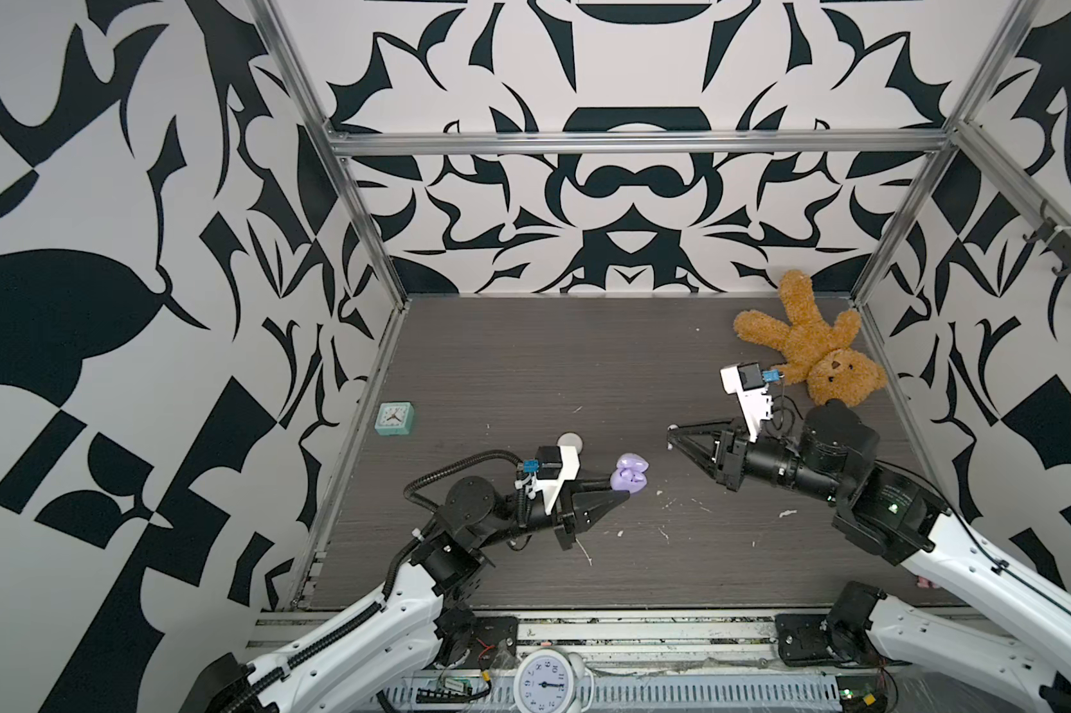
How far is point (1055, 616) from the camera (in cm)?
43.1
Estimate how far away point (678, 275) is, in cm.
124.7
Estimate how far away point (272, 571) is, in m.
0.807
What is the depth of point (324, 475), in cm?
97.5
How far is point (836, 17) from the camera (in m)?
0.810
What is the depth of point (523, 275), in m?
1.241
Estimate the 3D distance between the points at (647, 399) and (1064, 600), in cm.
70.2
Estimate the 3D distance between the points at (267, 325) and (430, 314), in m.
0.454
